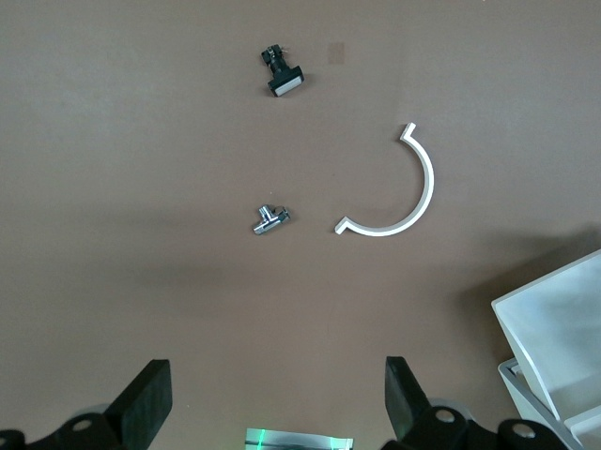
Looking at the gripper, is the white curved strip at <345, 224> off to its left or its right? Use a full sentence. From the hand's current position, the white curved strip at <345, 224> is to the right.
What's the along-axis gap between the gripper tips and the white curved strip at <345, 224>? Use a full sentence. Measured along the approach axis, the fingertips are short of the white curved strip at <345, 224> by 0.391 m.
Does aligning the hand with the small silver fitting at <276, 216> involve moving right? no
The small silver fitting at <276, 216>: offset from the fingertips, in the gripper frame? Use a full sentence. Go 0.031 m to the left, 0.048 m up and 0.395 m forward.
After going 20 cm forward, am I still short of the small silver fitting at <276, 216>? yes
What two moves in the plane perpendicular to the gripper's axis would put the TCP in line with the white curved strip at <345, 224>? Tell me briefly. Go 0.072 m to the right and 0.035 m up.
